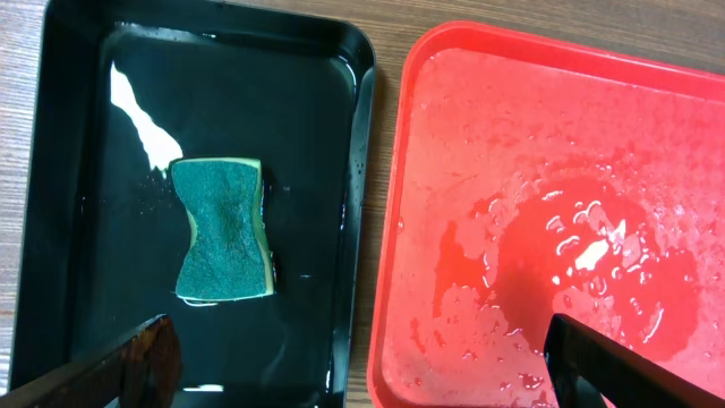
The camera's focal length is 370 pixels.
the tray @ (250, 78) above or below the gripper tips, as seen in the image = above
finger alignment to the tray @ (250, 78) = left 78 mm; up 39 mm
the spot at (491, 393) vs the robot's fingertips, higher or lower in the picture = lower
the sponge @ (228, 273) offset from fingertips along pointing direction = 113 mm
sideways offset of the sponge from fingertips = left 83 mm
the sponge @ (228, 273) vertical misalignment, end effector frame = down 65 mm
